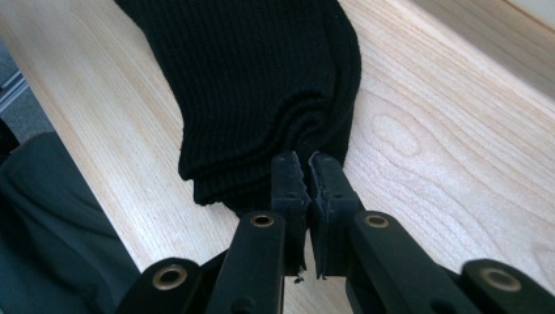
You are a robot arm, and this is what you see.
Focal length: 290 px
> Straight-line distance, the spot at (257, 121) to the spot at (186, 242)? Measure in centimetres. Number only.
6.9
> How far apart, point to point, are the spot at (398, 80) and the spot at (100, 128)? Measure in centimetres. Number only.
16.0
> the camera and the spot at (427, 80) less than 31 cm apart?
Yes
